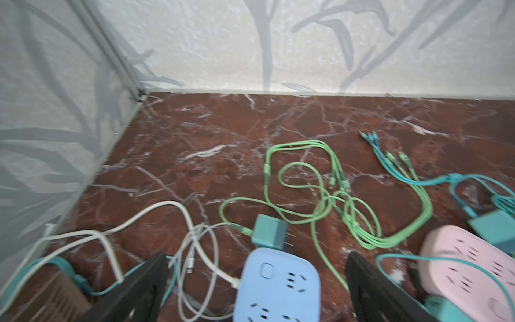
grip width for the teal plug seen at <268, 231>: 49 millimetres
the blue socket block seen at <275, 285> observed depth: 227 millimetres
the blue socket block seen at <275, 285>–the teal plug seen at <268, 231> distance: 63 millimetres
